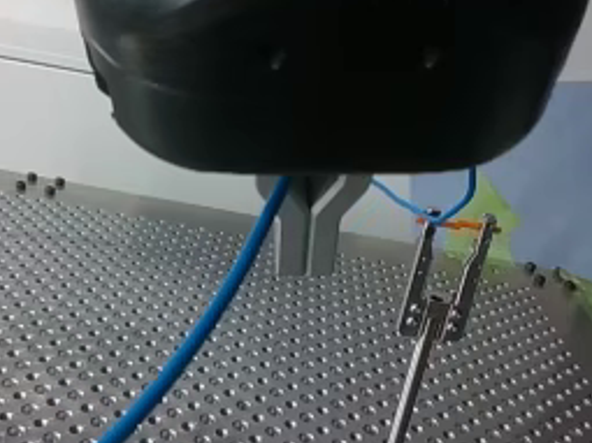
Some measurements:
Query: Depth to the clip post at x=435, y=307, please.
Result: 0.335 meters
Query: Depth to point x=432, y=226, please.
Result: 0.320 meters
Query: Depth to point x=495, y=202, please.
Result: 0.765 meters
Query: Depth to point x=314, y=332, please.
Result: 0.538 meters
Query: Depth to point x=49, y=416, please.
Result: 0.390 meters
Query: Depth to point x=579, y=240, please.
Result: 0.947 meters
